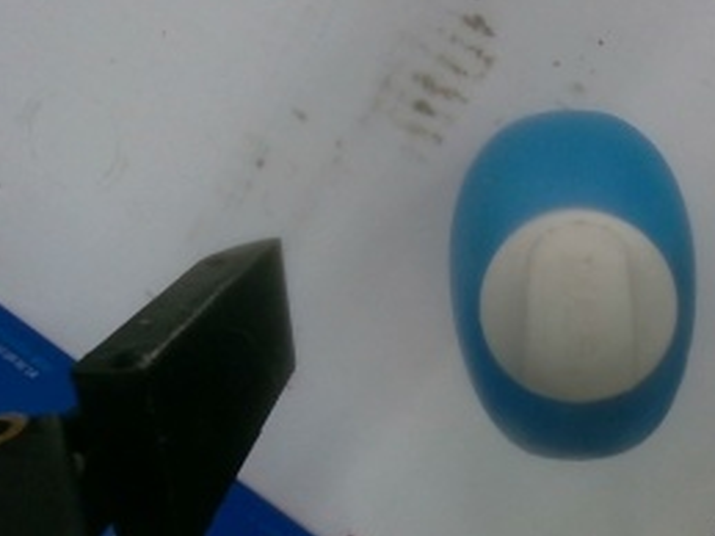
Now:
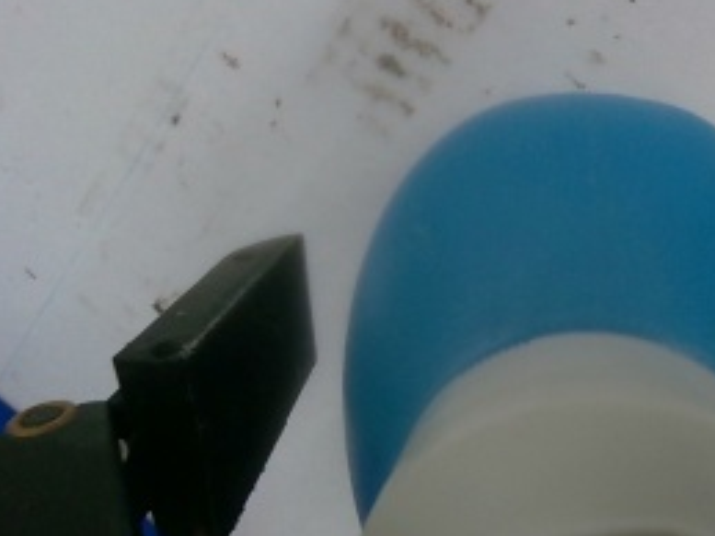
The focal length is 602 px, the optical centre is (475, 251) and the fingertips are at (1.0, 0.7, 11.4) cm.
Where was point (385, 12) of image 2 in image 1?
[416, 68]
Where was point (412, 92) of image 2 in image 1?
[441, 126]
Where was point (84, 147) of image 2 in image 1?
[189, 191]
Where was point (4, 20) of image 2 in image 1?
[127, 101]
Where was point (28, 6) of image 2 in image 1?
[146, 89]
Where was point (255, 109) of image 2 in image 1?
[320, 150]
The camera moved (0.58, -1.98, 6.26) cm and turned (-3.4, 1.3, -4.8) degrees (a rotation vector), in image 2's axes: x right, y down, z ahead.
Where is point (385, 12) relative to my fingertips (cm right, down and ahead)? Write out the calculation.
Match in image 1: (416, 68)
Lens distortion: small
Corrected for the turn = (416, 68) rotated by (3.4, -1.3, 4.8) degrees = (418, 23)
Disparity in x = 418 - 385 = 33 px
Pixels from centre = 418 - 475 = -57 px
Depth = (focal length * move right - pixels from centre * move ahead) / disparity = (602 * 0.58 - (-57) * 6.26) / 33 = (349.16 - (-356.82)) / 33 = 705.98 / 33 = 21.4 cm
Right of the camera = (x - centre x) * depth / focal length = (385 - 475) * 21.4 / 602 = -3.2 cm
Down from the camera = (y - centre y) * depth / focal length = (12 - 251) * 21.4 / 602 = -8.5 cm
Offset = (right, down, depth) - fingertips = (-3.2, -8.5, 21.4) - (1.0, 0.7, 11.4) = (-4.2, -9.2, 10.0) cm
Between the fingers? no
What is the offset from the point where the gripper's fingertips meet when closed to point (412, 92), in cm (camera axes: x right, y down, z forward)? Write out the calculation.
Match in image 1: (441, 126)
Lens distortion: small
Corrected for the turn = (441, 126) rotated by (3.4, -1.3, 4.8) degrees = (439, 85)
Disparity in x = 439 - 412 = 27 px
Pixels from centre = 439 - 475 = -36 px
Depth = (focal length * move right - pixels from centre * move ahead) / disparity = (602 * 0.58 - (-36) * 6.26) / 27 = (349.16 - (-225.36)) / 27 = 574.52 / 27 = 21.3 cm
Right of the camera = (x - centre x) * depth / focal length = (412 - 475) * 21.3 / 602 = -2.2 cm
Down from the camera = (y - centre y) * depth / focal length = (92 - 251) * 21.3 / 602 = -5.6 cm
Offset = (right, down, depth) - fingertips = (-2.2, -5.6, 21.3) - (1.0, 0.7, 11.4) = (-3.2, -6.3, 9.9) cm
Between the fingers? no
